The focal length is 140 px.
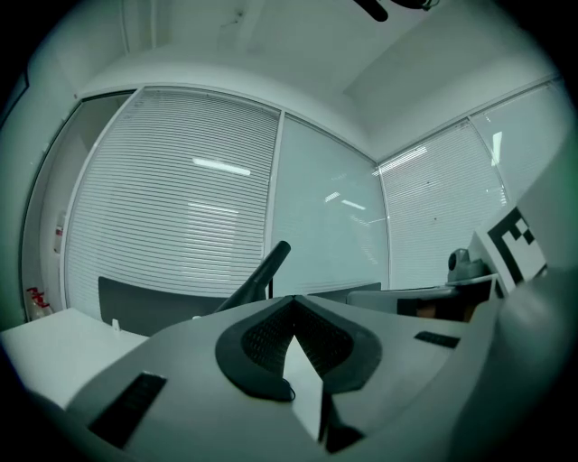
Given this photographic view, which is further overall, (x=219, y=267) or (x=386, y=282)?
(x=386, y=282)

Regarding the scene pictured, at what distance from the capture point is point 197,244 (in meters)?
0.578

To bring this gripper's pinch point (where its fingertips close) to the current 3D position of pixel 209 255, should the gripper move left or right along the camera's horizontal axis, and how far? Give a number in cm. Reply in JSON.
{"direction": "left", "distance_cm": 39.8}

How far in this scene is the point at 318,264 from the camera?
33.00 inches

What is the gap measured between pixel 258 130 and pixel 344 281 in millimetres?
1233

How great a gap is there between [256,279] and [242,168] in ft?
2.212

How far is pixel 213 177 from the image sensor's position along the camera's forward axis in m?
0.652

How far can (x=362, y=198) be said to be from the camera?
113.7cm

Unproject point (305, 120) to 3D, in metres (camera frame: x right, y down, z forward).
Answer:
(0.133, -0.944, 0.979)

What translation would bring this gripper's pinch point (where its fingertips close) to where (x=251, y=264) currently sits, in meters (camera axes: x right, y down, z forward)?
(-0.207, 0.125, 0.566)

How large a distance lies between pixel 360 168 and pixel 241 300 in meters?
1.478

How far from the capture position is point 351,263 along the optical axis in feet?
3.157

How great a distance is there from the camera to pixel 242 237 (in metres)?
0.678

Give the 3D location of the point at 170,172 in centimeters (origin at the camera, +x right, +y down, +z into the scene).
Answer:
(-62.7, -30.1, 54.5)

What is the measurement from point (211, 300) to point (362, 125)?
236.5 cm

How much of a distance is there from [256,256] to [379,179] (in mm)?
1556

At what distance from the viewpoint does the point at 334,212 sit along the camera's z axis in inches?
37.76

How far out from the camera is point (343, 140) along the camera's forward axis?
1.144 m

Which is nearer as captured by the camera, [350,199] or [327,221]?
[327,221]

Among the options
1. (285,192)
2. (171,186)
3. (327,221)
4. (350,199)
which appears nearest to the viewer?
(171,186)

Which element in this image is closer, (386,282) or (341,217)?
(341,217)

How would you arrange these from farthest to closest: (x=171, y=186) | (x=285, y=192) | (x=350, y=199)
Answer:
(x=350, y=199) > (x=285, y=192) > (x=171, y=186)

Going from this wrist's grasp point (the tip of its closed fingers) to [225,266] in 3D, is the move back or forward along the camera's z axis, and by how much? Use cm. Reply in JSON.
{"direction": "forward", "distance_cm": 51.0}

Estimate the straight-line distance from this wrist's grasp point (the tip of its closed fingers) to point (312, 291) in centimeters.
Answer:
76.4

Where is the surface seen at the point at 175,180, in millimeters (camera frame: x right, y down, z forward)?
(-589, -255, 558)

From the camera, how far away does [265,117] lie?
851 millimetres

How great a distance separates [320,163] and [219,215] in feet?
2.663
